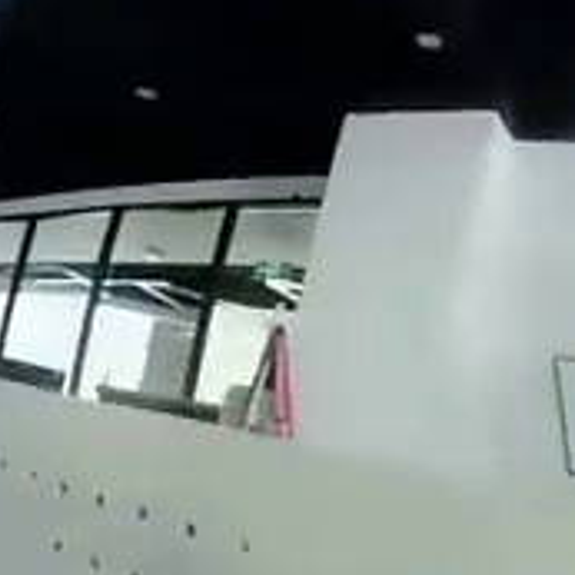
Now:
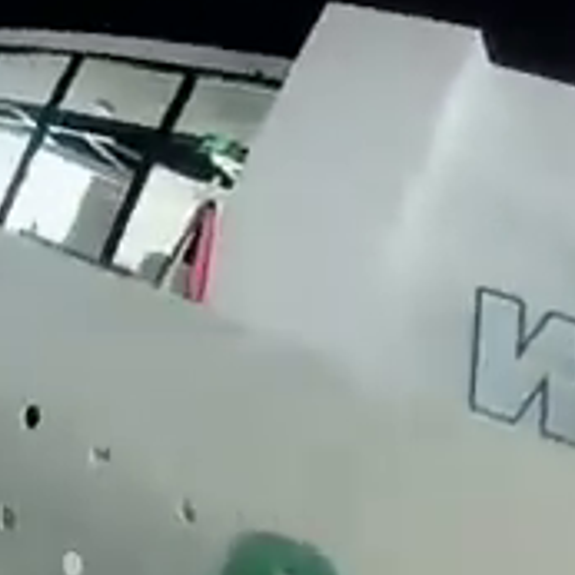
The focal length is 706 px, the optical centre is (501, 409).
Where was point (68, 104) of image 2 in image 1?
[117, 257]
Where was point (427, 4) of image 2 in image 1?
[440, 98]
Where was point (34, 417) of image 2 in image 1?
[254, 542]
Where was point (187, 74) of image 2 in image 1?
[228, 208]
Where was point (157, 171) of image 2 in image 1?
[220, 305]
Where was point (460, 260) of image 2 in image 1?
[527, 336]
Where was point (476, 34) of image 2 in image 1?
[494, 116]
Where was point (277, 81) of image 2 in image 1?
[316, 199]
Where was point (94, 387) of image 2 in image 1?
[297, 514]
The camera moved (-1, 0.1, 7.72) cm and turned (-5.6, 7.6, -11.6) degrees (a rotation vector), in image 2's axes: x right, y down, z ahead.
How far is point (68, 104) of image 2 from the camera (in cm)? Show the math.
In image 1: (117, 257)
Lens distortion: too large to triangulate
Depth ≈ 361.1 cm
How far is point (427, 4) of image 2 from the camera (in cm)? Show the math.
In image 1: (440, 98)
Lens distortion: too large to triangulate
Depth ≈ 252.0 cm
